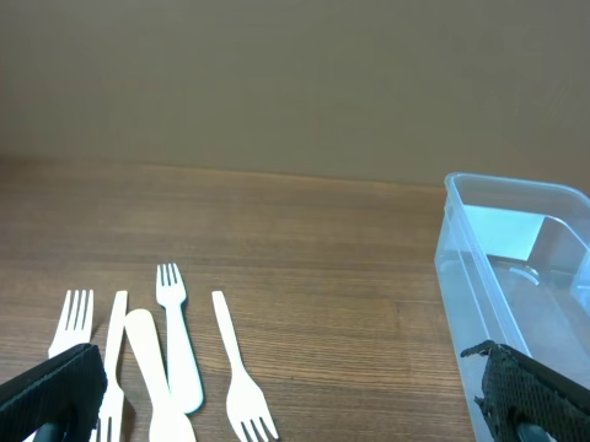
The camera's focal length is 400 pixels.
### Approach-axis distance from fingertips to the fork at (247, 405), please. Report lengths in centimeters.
11.6 centimeters

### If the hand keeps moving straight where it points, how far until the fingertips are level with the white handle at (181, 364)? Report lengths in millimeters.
146 millimeters

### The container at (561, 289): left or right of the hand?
right

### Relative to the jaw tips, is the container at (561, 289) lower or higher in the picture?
higher

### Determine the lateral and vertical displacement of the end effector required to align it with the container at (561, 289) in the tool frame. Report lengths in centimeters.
27.4 centimeters right, 17.0 centimeters down

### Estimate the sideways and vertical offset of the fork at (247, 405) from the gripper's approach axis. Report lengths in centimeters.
3.2 centimeters left, 15.8 centimeters down

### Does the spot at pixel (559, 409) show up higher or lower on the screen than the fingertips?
lower

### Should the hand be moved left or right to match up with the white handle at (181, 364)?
left

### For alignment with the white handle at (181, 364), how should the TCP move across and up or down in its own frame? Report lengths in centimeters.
8.4 centimeters left, 15.1 centimeters down

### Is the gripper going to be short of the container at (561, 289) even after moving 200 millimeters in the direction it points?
yes

